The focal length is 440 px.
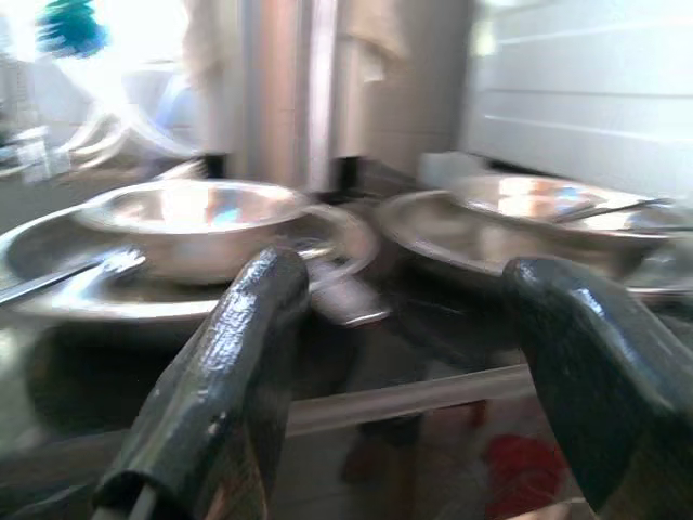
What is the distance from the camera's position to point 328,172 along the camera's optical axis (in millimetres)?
450

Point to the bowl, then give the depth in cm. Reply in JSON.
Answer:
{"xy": [200, 218], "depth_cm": 28.5}

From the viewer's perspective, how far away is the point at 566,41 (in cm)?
43.9

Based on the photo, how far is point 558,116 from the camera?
17.72 inches

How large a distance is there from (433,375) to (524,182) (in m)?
0.211

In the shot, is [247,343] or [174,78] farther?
[174,78]

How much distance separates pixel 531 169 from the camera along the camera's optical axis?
1.603 ft

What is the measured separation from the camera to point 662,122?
0.349 m

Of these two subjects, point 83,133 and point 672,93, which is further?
point 83,133

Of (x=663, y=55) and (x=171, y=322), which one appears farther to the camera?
(x=663, y=55)

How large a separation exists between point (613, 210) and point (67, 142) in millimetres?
627

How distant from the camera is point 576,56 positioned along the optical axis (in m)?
0.428

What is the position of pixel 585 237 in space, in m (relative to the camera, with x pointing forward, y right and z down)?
(0.242, 0.131, -0.008)

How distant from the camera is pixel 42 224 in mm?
238

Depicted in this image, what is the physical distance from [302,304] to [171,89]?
58.7 centimetres

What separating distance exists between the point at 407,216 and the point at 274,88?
182mm

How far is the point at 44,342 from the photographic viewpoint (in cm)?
18.4

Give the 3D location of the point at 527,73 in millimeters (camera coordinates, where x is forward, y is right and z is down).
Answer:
(490, 200, -199)
